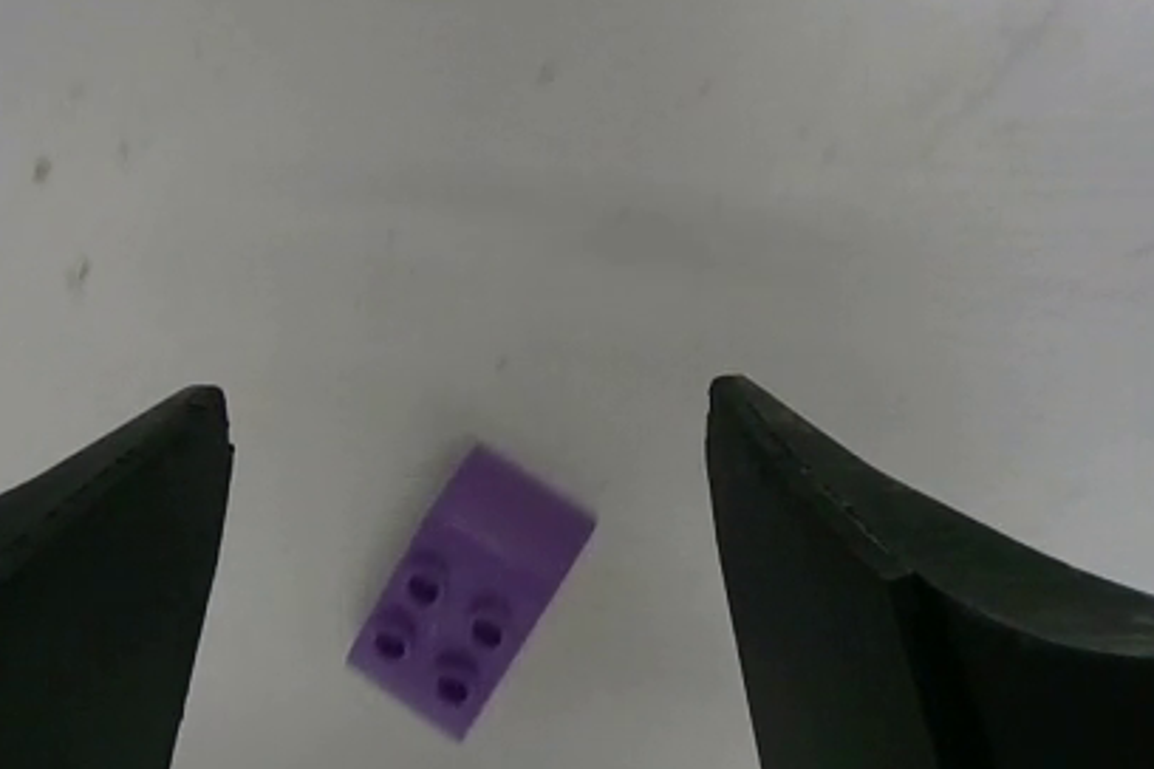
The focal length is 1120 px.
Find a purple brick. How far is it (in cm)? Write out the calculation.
Pixel: (496, 541)
Edges: (400, 699), (536, 481)
Span in the image = sqrt((536 - 400)^2 + (699 - 481)^2) = 257 px
Real span: about 5.6 cm
Depth = focal length * real span / span in the image = 1120 * 5.6 / 257 = 24.4 cm
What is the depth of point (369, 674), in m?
0.249
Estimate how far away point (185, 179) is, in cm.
26.5
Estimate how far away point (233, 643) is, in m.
0.281
